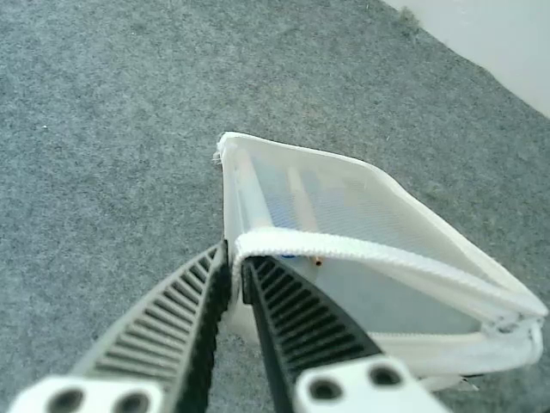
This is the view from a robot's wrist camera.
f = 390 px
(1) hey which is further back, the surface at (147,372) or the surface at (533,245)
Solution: The surface at (533,245)
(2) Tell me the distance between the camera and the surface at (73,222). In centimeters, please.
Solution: Approx. 28.2 cm
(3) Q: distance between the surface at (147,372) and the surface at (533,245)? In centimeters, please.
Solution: Approx. 35.7 cm
